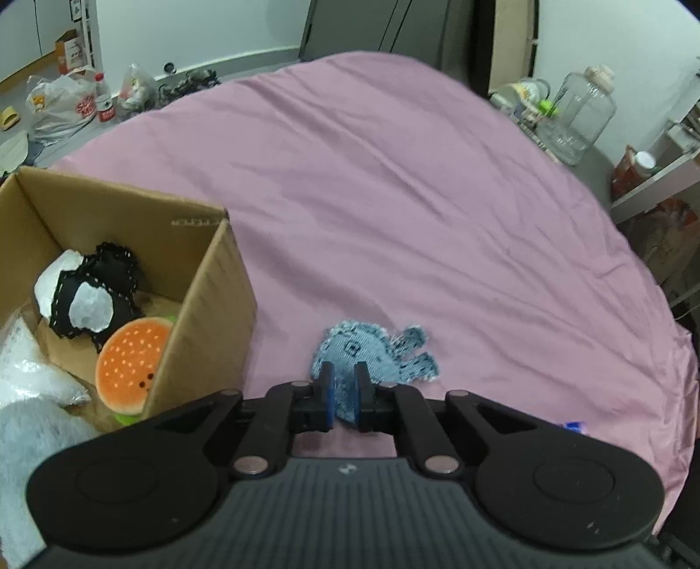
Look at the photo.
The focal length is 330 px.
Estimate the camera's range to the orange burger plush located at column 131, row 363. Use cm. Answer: approx. 12.8 centimetres
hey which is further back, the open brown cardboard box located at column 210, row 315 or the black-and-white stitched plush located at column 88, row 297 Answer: the black-and-white stitched plush
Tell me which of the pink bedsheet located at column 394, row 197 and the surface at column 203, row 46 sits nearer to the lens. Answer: the pink bedsheet located at column 394, row 197
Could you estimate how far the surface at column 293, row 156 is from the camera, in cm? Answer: approx. 26.1 centimetres
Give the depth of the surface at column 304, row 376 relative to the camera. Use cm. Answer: approx. 18.1 centimetres
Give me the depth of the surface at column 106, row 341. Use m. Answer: approx. 0.146 metres
